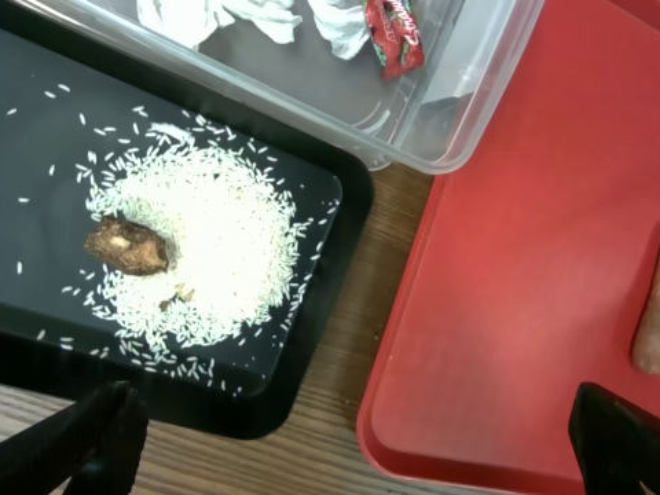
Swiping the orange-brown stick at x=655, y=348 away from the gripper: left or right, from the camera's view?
Right
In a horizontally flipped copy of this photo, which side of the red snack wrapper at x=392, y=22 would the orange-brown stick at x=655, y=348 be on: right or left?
Left
